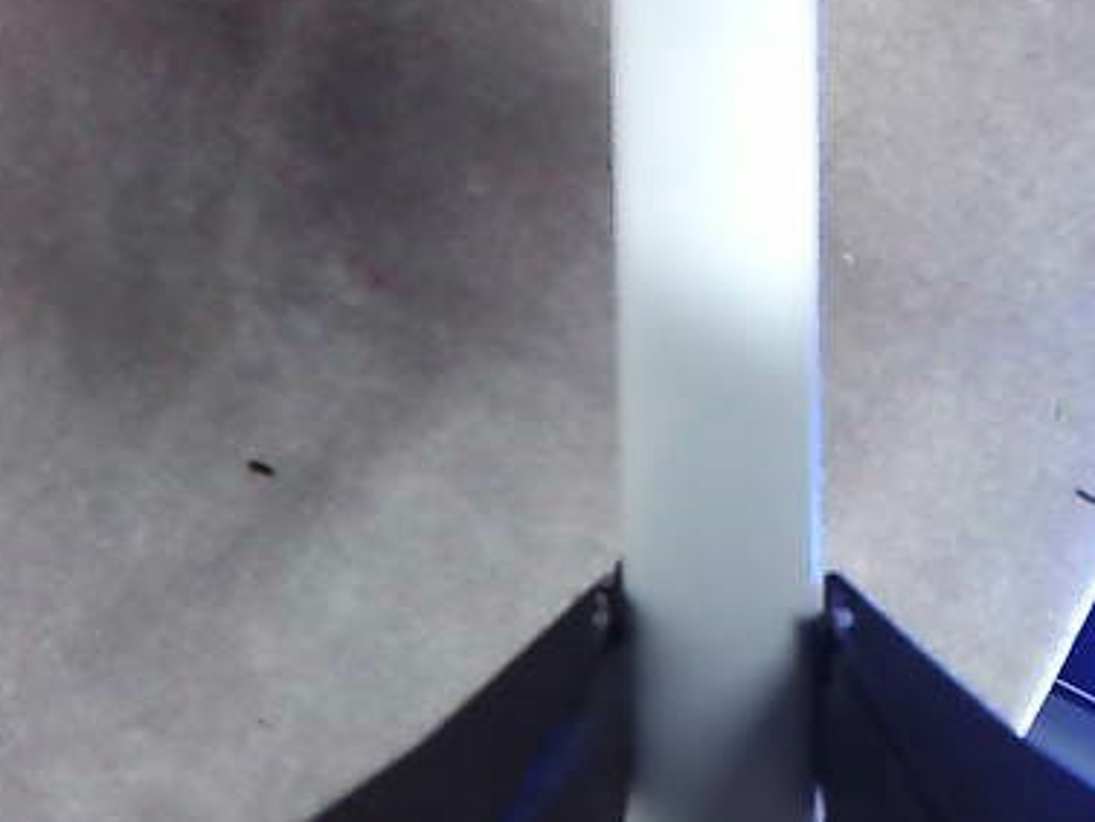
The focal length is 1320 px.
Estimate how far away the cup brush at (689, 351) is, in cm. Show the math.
Real size: about 1.7 cm
Endpoints: (616, 352), (817, 350)
Apparent size = sqrt((817 - 616)^2 + (352 - 350)^2) = 201 px
Distance = focal length * real size / apparent size = 1320 * 1.7 / 201 = 11.2 cm
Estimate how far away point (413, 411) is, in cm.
24.7
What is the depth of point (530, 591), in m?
0.248
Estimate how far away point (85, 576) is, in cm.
25.4
